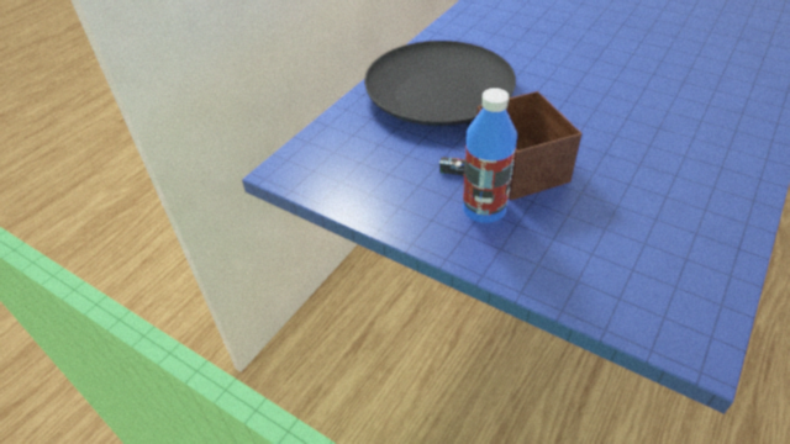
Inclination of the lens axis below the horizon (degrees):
45 degrees
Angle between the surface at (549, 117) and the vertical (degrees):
0 degrees
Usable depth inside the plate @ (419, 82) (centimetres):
3.4 cm
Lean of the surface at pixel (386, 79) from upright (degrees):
66 degrees
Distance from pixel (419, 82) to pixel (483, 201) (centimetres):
37.2 cm
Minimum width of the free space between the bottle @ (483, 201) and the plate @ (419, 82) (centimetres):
13.2 cm
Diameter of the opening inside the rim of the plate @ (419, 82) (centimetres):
25.6 cm
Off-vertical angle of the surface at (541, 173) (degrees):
0 degrees
